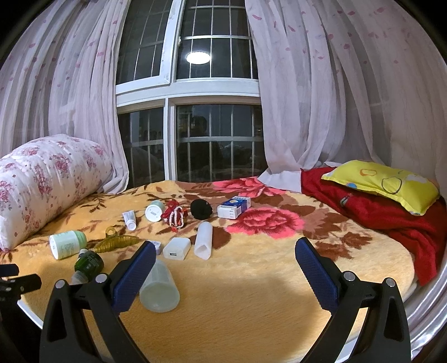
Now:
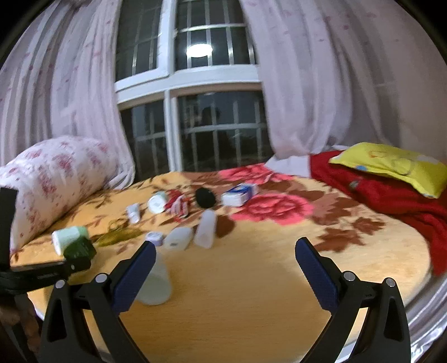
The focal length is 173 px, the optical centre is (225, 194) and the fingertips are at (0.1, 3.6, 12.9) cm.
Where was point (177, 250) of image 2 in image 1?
[176, 260]
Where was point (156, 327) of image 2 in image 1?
[167, 332]
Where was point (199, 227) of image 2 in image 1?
[197, 237]
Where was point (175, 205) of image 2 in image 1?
[172, 214]
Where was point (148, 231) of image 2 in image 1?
[146, 239]
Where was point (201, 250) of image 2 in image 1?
[200, 260]
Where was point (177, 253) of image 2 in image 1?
[177, 263]
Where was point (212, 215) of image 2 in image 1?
[209, 227]
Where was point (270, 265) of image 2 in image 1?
[268, 275]
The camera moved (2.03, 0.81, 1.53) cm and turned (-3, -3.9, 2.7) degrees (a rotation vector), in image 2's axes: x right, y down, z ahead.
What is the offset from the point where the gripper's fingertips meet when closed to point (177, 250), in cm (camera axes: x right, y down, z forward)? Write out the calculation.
Match in image 1: (176, 260)
Lens distortion: small
With the camera's turn undone = (176, 260) rotated by (3, 3.9, -2.7) degrees = (192, 251)
Disparity in x = 192 − 177 = 15 px
Pixels from centre = 192 − 225 = -33 px
Depth = (focal length × move right − pixels from centre × move ahead) / disparity = (173 × 2.03 − (-33) × 1.53) / 15 = (351.19 − (-50.49)) / 15 = 401.68 / 15 = 26.8 cm
Right of the camera ≈ -8.0 cm
Down from the camera ≈ 9.4 cm
Offset = (right, down, depth) − fingertips = (-8.0, 9.4, 26.8) − (0.1, 3.6, 12.9) = (-8.1, 5.8, 13.9) cm
Between the fingers? no
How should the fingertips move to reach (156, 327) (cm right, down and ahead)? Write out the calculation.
Match in image 1: (167, 332)
Lens distortion: too large to triangulate
Estimated depth ≈ 10.9 cm
Right of the camera ≈ -6.0 cm
Down from the camera ≈ 11.8 cm
Offset = (right, down, depth) − fingertips = (-6.0, 11.8, 10.9) − (0.1, 3.6, 12.9) = (-6.1, 8.2, -2.0) cm
Between the fingers? no
